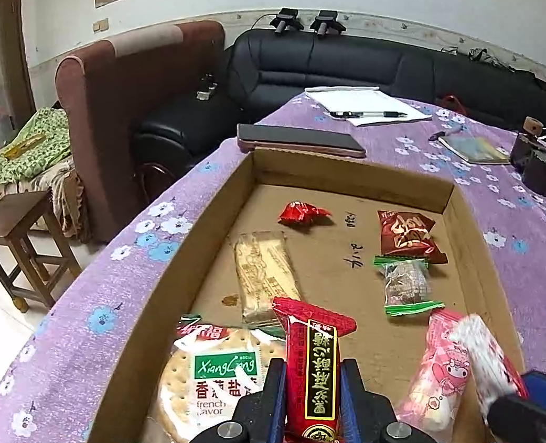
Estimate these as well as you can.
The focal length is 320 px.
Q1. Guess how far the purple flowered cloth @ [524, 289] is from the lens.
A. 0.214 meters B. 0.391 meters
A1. A.

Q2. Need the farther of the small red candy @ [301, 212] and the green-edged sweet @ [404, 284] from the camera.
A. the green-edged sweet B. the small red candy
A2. B.

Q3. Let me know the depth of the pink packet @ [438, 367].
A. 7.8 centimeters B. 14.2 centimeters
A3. B.

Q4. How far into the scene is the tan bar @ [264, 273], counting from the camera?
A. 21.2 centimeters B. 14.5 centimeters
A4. A.

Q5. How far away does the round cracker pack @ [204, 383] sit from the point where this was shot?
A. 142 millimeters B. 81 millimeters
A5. A.

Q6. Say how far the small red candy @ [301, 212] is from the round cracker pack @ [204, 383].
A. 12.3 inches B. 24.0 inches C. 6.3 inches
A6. C.

